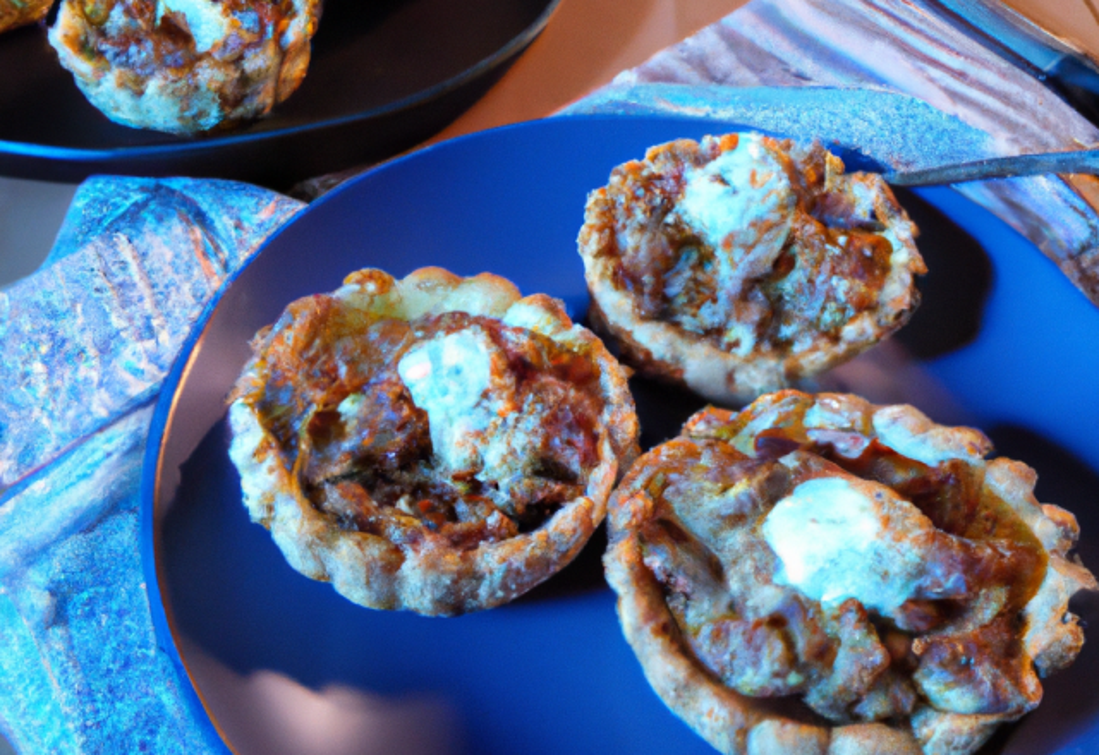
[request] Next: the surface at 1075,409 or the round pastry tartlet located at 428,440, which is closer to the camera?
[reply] The round pastry tartlet located at 428,440
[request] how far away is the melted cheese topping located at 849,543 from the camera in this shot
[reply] ~8.3 inches
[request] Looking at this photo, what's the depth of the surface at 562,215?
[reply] ~11.6 inches
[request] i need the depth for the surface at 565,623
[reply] ~9.8 inches
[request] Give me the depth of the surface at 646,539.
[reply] ~8.6 inches
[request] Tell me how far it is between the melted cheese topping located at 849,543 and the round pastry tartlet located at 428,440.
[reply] ~3.2 inches
